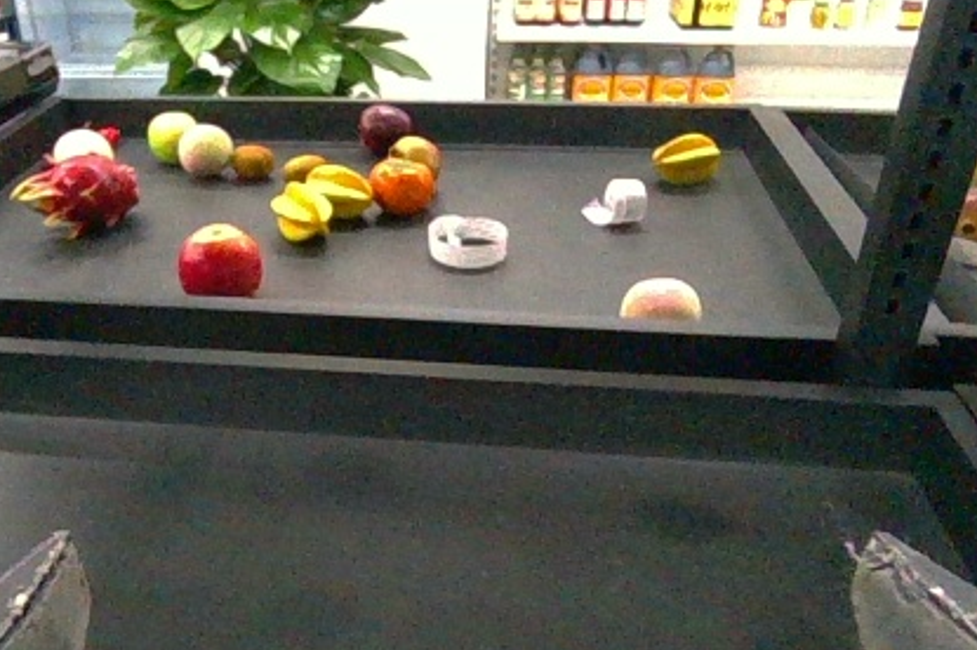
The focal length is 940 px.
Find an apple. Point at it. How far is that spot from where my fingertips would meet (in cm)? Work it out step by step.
Where the fingertips would meet: pixel (447, 555), depth: about 10.0 cm
Apple: pixel (217, 257), depth: about 104.3 cm
Forward = object depth - fingertip depth = 104.3 - 10.0 = 94.3 cm
Right of the fingertips: about -18.1 cm
Down from the fingertips: about -11.9 cm
Distance = sqrt(forward^2 + right^2 + down^2) = sqrt(94.3^2 + (-18.1)^2 + (-11.9)^2) = 96.8 cm
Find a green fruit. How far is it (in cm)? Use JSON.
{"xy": [170, 123], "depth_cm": 147.8}
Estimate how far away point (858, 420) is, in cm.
77.3
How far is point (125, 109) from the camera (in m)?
1.605
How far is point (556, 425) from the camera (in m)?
0.815
